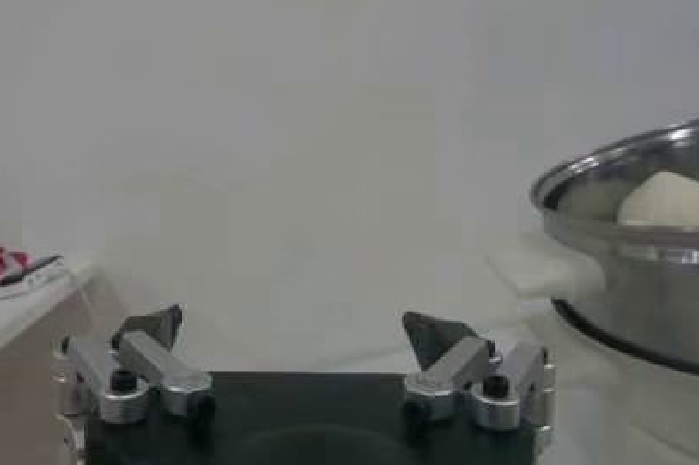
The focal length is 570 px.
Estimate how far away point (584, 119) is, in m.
0.619
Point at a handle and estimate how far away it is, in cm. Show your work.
Pixel: (541, 270)
Edges: (490, 264), (598, 264)
Apparent size = 598 - 490 = 108 px
Physical size ≈ 6.2 cm
Depth = focal length · physical size / apparent size = 570 · 6.2 / 108 = 32.7 cm
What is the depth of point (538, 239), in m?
0.354
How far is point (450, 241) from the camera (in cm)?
65.5
